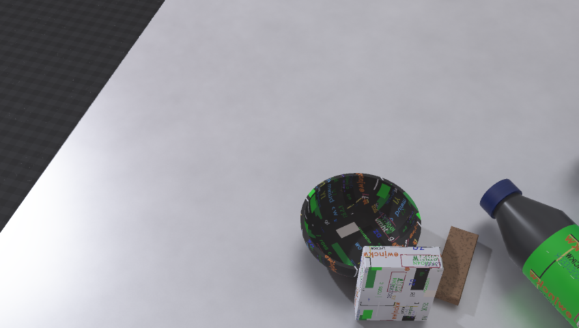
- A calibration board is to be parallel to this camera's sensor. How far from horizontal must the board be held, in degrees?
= 41
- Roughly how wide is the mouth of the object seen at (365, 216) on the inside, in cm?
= 8.4
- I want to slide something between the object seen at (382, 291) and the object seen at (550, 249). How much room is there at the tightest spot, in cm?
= 6.8
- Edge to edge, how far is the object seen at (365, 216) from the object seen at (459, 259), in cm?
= 2.3
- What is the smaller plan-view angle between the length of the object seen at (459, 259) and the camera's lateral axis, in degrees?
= 67
